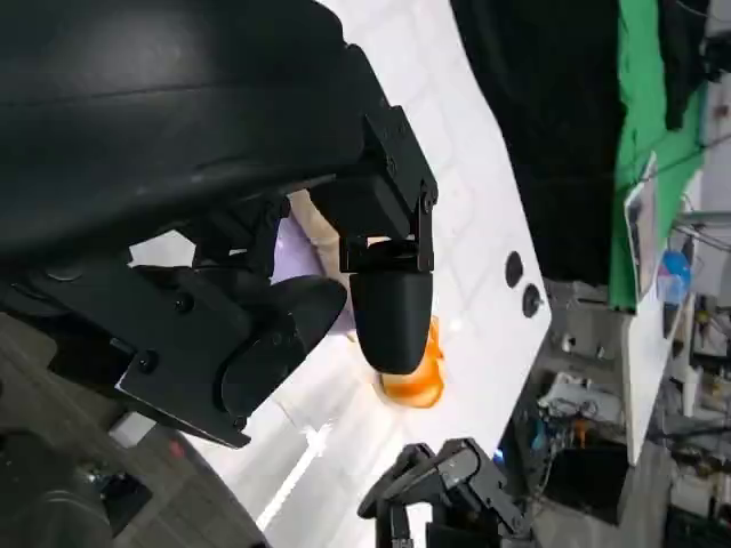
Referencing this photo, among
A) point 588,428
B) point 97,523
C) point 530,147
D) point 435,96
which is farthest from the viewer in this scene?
point 588,428

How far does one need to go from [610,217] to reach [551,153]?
0.17 meters

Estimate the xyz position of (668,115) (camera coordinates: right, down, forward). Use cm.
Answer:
(66.0, -35.7, 98.8)

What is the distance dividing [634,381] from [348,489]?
37.53 inches

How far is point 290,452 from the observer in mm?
386

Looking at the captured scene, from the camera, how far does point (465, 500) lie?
0.932 ft

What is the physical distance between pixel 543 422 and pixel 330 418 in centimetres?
108.6

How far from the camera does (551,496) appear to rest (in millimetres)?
2356

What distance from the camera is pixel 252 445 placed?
35.6 centimetres

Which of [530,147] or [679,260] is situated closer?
[530,147]

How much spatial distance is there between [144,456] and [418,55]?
3.134 ft

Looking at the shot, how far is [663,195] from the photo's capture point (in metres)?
1.04

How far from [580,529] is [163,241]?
3.06 metres

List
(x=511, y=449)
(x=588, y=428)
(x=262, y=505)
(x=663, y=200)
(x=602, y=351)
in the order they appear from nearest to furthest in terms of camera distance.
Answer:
(x=262, y=505) → (x=663, y=200) → (x=511, y=449) → (x=588, y=428) → (x=602, y=351)

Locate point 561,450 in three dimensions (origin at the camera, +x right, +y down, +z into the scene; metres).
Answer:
(1.044, 0.966, 2.458)

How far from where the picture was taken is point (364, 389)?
1.493 ft

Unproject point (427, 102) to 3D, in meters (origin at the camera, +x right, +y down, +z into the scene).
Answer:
(0.063, -0.197, 0.507)

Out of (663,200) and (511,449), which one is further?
(511,449)

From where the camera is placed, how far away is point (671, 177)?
1070 millimetres

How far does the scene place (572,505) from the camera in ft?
7.49

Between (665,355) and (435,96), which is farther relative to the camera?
(665,355)

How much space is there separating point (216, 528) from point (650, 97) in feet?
4.46

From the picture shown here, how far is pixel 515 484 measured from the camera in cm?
126.1
